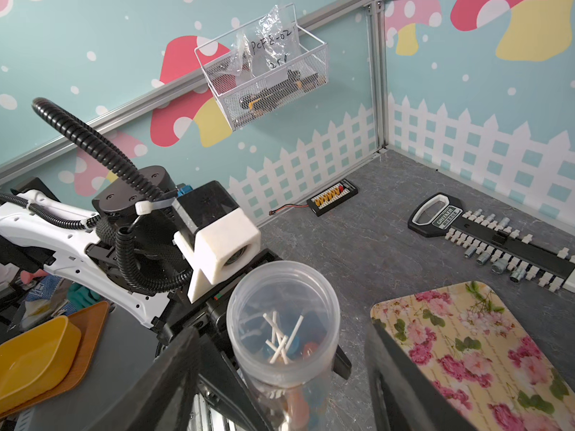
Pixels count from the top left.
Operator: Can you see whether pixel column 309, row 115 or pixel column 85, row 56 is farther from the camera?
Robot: pixel column 309, row 115
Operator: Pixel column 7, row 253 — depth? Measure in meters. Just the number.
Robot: 0.341
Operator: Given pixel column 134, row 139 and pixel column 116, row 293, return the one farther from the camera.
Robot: pixel column 134, row 139
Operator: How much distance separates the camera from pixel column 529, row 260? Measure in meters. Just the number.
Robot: 0.465
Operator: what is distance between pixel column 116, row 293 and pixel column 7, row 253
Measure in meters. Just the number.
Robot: 0.155
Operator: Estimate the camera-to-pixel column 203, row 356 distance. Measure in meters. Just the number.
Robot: 0.081
